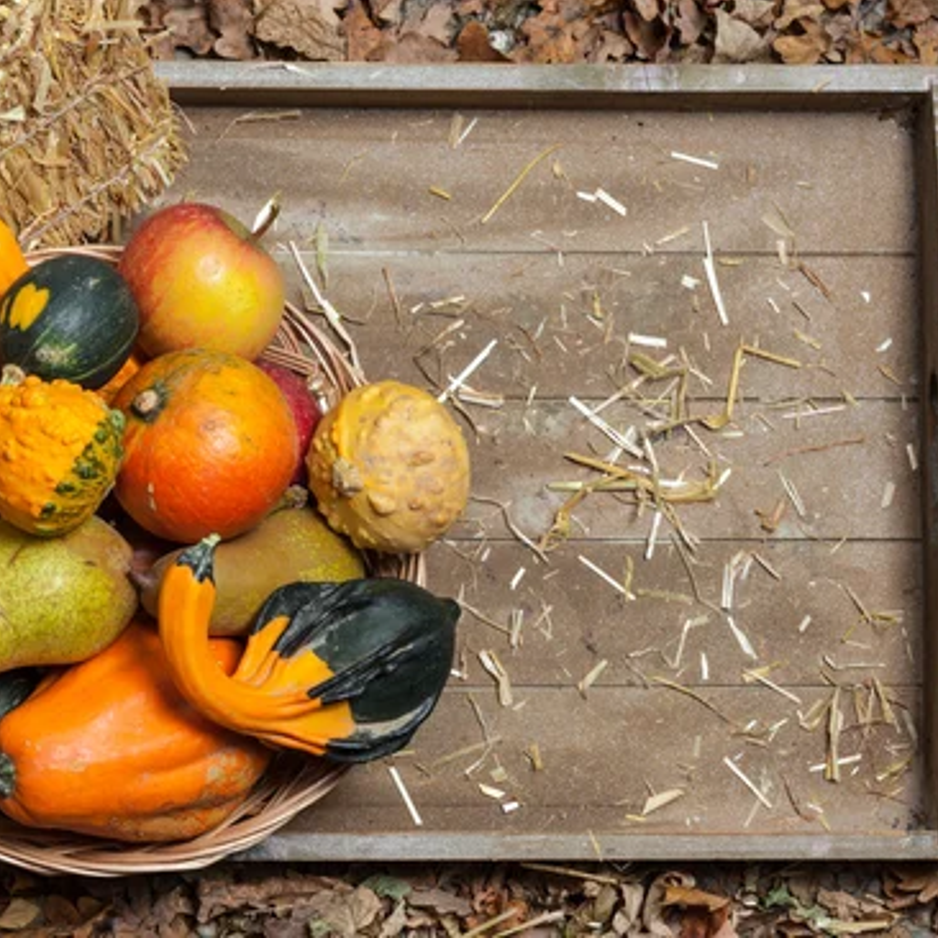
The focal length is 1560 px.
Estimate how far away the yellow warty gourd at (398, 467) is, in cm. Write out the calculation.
Endpoints: (388, 380), (388, 554)
Real span ≈ 26.7 cm
Span in the image = 554 - 380 = 174 px
Depth = focal length × real span / span in the image = 1560 × 26.7 / 174 = 239.4 cm
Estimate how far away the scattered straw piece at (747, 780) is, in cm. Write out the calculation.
Endpoints: (723, 758), (772, 808)
Real span ≈ 12.8 cm
Span in the image = √((772 - 723)² + (808 - 758)²) = 70 px
Depth = focal length × real span / span in the image = 1560 × 12.8 / 70 = 285.3 cm
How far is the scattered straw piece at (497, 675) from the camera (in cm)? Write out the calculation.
Endpoints: (485, 650), (511, 706)
Real span ≈ 11.3 cm
Span in the image = √((511 - 485)² + (706 - 650)²) = 62 px
Depth = focal length × real span / span in the image = 1560 × 11.3 / 62 = 284.3 cm
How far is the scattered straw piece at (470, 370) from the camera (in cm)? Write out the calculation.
Endpoints: (496, 339), (438, 401)
Real span ≈ 15.4 cm
Span in the image = √((496 - 438)² + (401 - 339)²) = 85 px
Depth = focal length × real span / span in the image = 1560 × 15.4 / 85 = 282.6 cm
